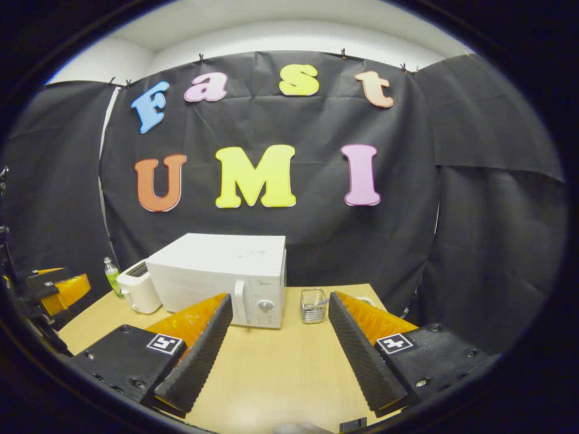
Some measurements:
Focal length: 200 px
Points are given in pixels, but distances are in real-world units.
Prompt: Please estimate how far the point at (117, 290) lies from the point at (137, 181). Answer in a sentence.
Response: The 3D distance between the point at (117, 290) and the point at (137, 181) comes to 67.0 cm.

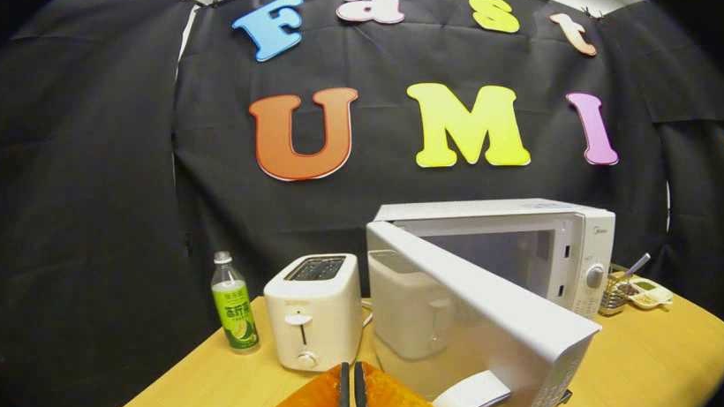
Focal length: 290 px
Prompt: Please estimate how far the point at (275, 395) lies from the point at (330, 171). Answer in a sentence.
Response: The 3D distance between the point at (275, 395) and the point at (330, 171) comes to 58.8 cm.

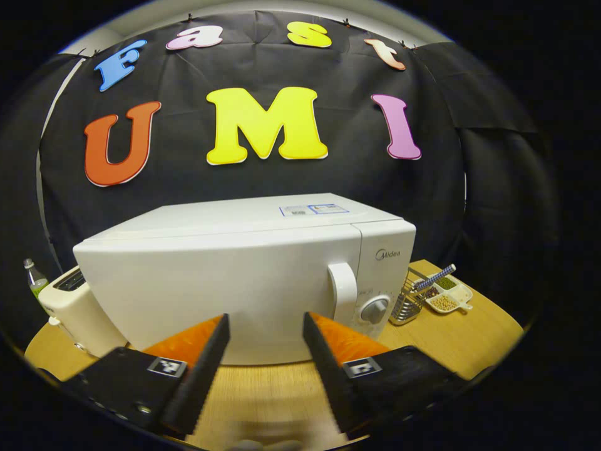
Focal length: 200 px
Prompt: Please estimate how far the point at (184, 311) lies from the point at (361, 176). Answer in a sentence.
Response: The 3D distance between the point at (184, 311) and the point at (361, 176) comes to 58.1 cm.

